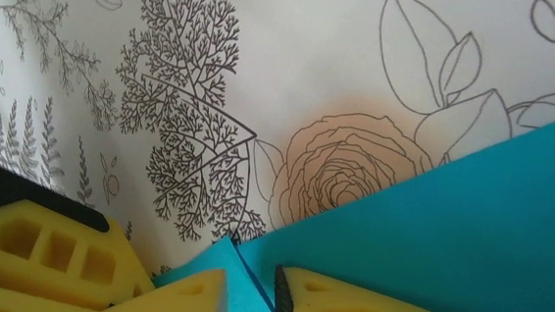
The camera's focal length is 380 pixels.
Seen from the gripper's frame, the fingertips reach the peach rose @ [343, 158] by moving 19 millimetres right, 32 millimetres up and 5 millimetres forward.
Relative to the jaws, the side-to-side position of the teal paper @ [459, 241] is 36 millimetres right.
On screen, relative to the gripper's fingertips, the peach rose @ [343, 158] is higher.
